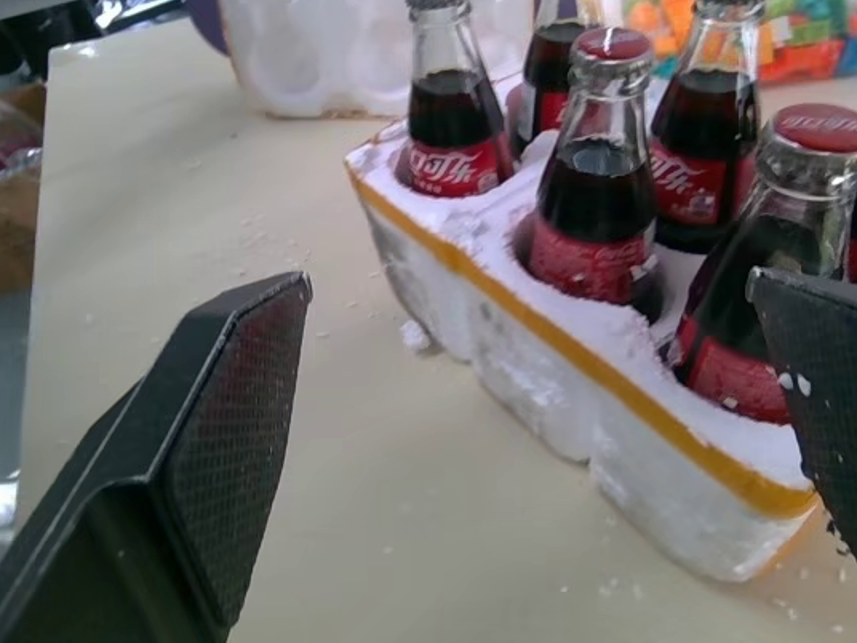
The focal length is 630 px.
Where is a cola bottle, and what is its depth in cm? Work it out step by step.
Position in the image: (705, 123)
Edges: (659, 105), (758, 113)
Size in pixels = sqrt((758 - 659)**2 + (113 - 105)**2) = 99 px
Physical size ~ 4.0 cm
Distance from the camera = focal length * physical size / size in pixels = 630 * 4.0 / 99 = 25.5 cm
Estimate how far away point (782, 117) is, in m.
0.172
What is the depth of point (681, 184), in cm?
27.4
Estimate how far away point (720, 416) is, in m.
0.195
